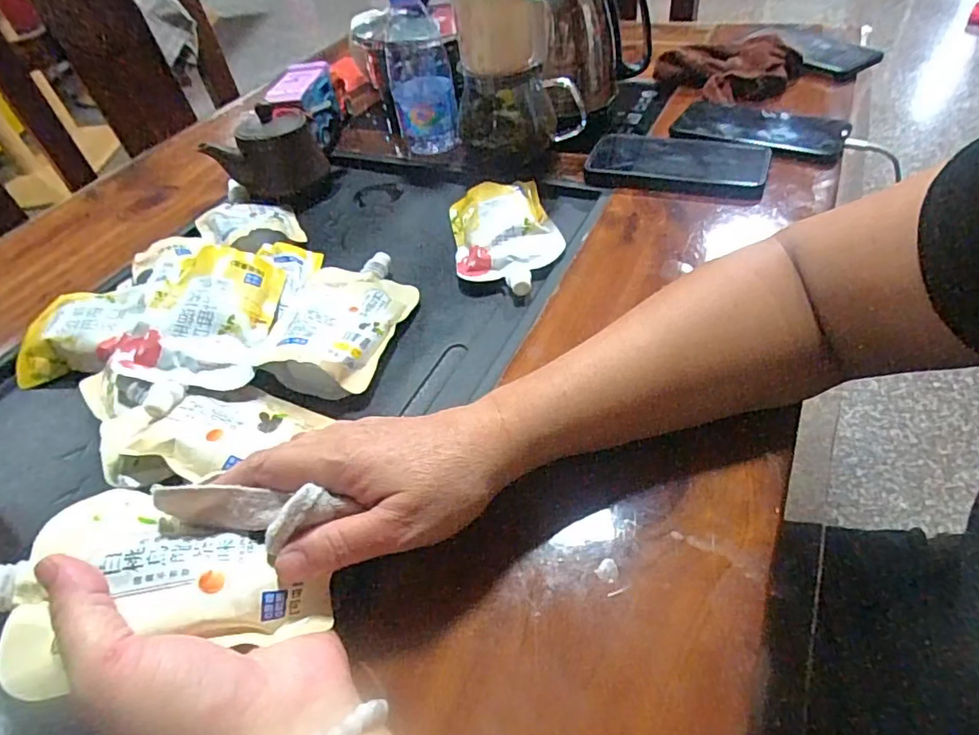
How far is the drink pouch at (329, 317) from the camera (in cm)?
45.3
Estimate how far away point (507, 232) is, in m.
0.49
